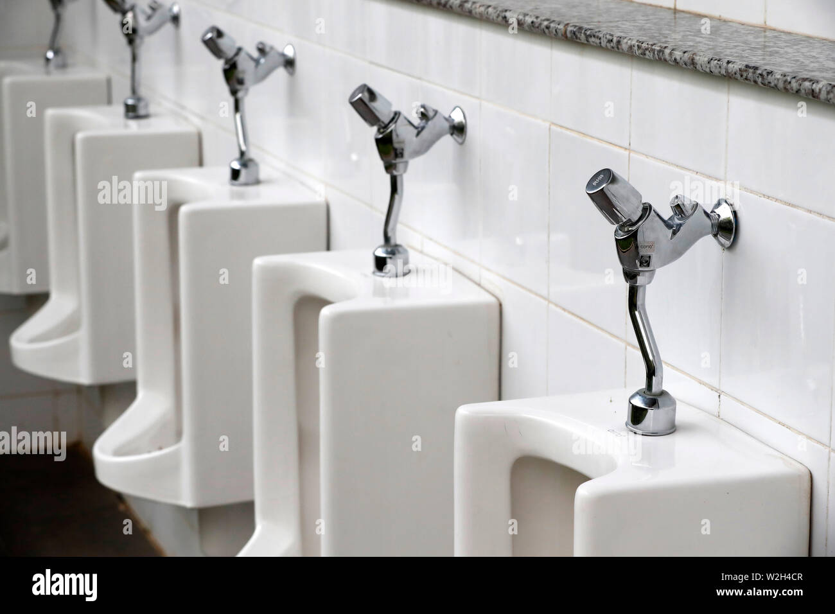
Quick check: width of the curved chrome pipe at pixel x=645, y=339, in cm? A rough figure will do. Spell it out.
Two centimetres
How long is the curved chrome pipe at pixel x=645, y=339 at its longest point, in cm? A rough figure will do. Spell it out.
Eleven centimetres
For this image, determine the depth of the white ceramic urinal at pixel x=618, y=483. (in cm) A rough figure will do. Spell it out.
One hundred seventy-eight centimetres
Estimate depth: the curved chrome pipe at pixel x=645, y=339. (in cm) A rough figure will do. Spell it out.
One hundred ninety-one centimetres
